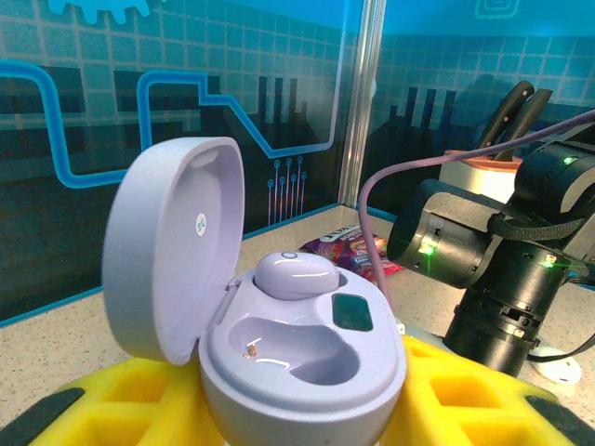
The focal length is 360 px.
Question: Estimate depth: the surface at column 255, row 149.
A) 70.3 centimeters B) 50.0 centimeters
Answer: A) 70.3 centimeters

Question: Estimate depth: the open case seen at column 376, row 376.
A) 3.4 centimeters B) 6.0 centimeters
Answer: B) 6.0 centimeters

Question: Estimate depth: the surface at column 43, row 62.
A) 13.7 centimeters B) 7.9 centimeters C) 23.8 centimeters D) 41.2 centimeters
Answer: D) 41.2 centimeters

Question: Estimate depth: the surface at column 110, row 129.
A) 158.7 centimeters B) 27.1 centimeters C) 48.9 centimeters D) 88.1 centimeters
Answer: C) 48.9 centimeters

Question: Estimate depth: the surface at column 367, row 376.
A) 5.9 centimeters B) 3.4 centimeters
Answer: A) 5.9 centimeters

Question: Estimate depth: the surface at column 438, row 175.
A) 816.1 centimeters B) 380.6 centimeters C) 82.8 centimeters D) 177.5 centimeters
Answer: C) 82.8 centimeters

